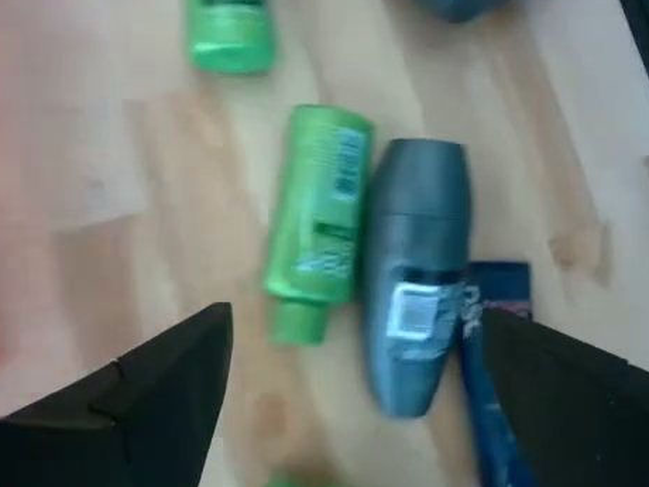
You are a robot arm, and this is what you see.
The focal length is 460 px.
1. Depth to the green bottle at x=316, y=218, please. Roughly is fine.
roughly 8 inches
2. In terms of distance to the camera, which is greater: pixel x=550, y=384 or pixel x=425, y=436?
pixel x=425, y=436
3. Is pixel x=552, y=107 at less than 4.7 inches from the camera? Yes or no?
no
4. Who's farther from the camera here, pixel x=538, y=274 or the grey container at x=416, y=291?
pixel x=538, y=274
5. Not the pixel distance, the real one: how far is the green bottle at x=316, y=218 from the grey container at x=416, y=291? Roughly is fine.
roughly 2 inches
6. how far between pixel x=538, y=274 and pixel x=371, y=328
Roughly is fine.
roughly 4 inches
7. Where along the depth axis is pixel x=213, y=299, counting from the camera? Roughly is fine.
roughly 8 inches
